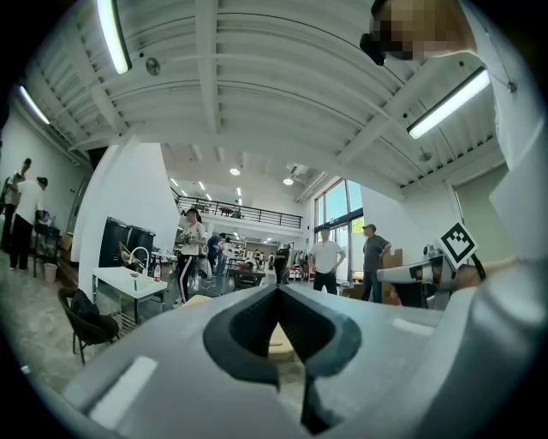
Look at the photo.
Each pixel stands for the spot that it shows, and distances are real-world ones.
Measured point to point, point (336, 186) and point (381, 224) are 3.0 meters apart.
The depth of point (268, 213) is 7.1 meters.
The camera sees point (336, 186) at a depth of 5.2 meters.
Of point (351, 245) and point (210, 109), the camera is closer to point (210, 109).
